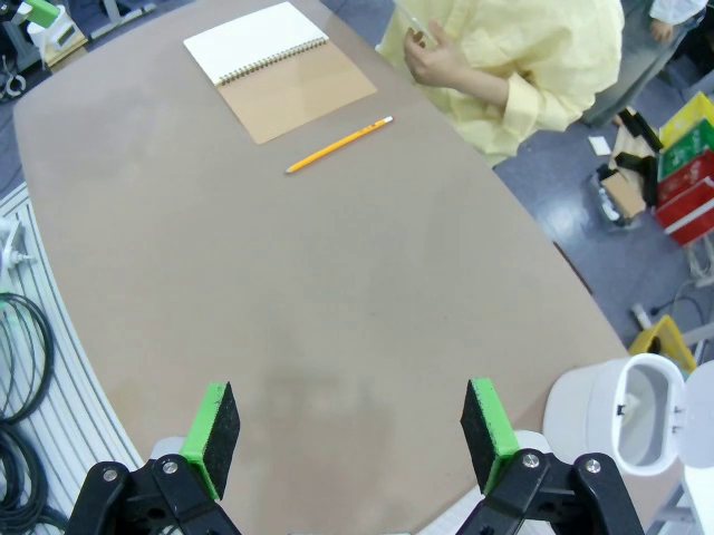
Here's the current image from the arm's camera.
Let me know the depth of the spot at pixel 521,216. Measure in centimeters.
Close to 54.4 centimeters.
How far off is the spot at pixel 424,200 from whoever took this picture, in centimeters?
The spot at pixel 424,200 sits about 52.7 centimeters away.
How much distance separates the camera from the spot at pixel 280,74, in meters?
Maybe 0.564 meters.
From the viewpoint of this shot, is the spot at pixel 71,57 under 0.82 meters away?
nope
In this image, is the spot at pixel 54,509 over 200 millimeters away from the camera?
yep
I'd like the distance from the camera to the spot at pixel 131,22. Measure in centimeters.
Maybe 167.8 centimeters.
